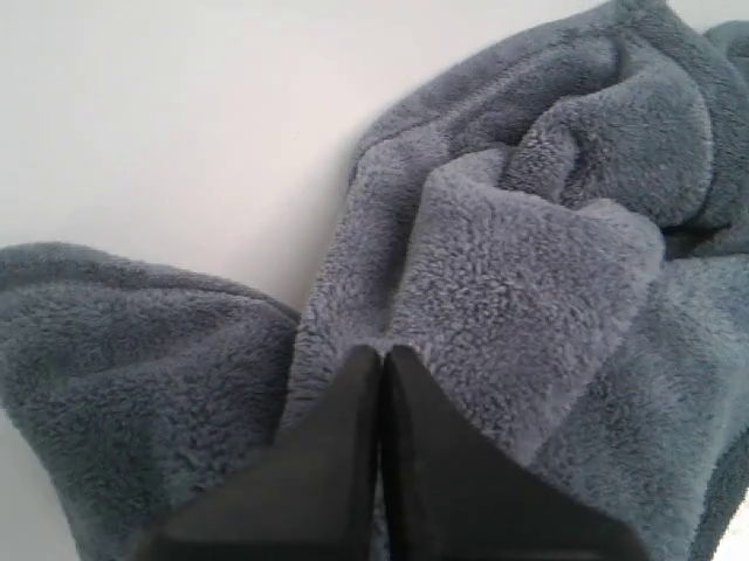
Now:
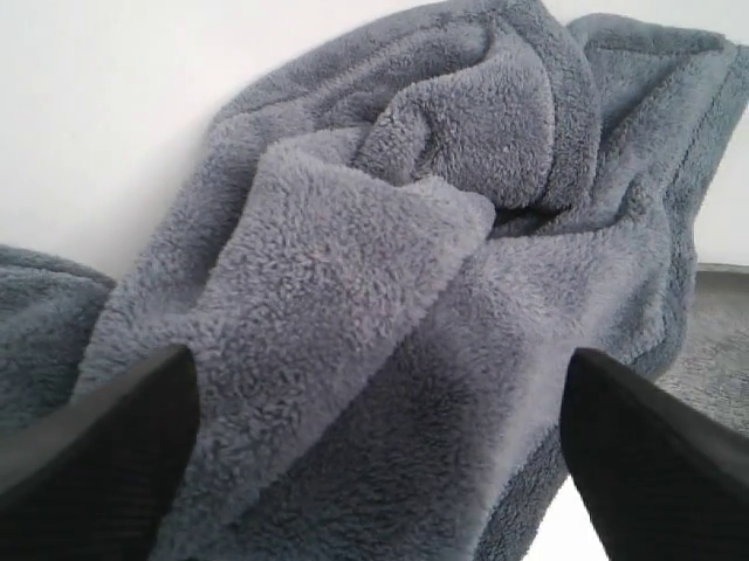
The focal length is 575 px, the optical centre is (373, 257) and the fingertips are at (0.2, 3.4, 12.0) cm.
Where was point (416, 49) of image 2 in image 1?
[545, 67]
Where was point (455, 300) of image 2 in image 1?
[644, 326]
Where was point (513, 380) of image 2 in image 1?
[711, 409]
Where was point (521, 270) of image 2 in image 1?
[705, 294]
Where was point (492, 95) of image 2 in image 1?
[645, 112]
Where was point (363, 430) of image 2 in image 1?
[561, 456]
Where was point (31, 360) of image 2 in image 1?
[240, 379]
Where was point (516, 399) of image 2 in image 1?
[715, 428]
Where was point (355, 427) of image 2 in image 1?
[553, 453]
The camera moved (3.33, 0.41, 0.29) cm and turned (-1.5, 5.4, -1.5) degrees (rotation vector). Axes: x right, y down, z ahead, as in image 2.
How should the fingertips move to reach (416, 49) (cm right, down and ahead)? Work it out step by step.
In image 1: (545, 67)
Lens distortion: small
Corrected for the turn = (545, 67) rotated by (1.5, -5.4, 1.5) degrees = (494, 59)
Parallax in x = 494 − 416 = 78 px
Pixels from centre = 494 − 373 = 121 px
Depth = (focal length × move right − pixels from centre × move ahead) ÷ parallax = (575 × 3.33 − 121 × 0.29) ÷ 78 = (1914.75 − 35.09) ÷ 78 = 1879.66 ÷ 78 = 24.1 cm
Right of the camera = (x − centre x) × depth ÷ focal length = (416 − 373) × 24.1 ÷ 575 = 1.8 cm
Down from the camera = (y − centre y) × depth ÷ focal length = (49 − 257) × 24.1 ÷ 575 = -8.7 cm
From the fingertips = (right, down, depth) − fingertips = (1.8, -8.7, 24.1) − (0.2, 3.4, 12.0) = (1.6, -12.1, 12.1) cm
Between the fingers? no
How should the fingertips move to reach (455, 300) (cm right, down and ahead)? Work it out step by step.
In image 1: (644, 326)
Lens distortion: small
Corrected for the turn = (644, 326) rotated by (1.5, -5.4, 1.5) degrees = (578, 315)
Parallax in x = 578 − 455 = 123 px
Pixels from centre = 578 − 373 = 205 px
Depth = (focal length × move right − pixels from centre × move ahead) ÷ parallax = (575 × 3.33 − 205 × 0.29) ÷ 123 = (1914.75 − 59.45) ÷ 123 = 1855.3 ÷ 123 = 15.1 cm
Right of the camera = (x − centre x) × depth ÷ focal length = (455 − 373) × 15.1 ÷ 575 = 2.2 cm
Down from the camera = (y − centre y) × depth ÷ focal length = (300 − 257) × 15.1 ÷ 575 = 1.1 cm
From the fingertips = (right, down, depth) − fingertips = (2.2, 1.1, 15.1) − (0.2, 3.4, 12.0) = (2.0, -2.3, 3.1) cm
Between the fingers? no
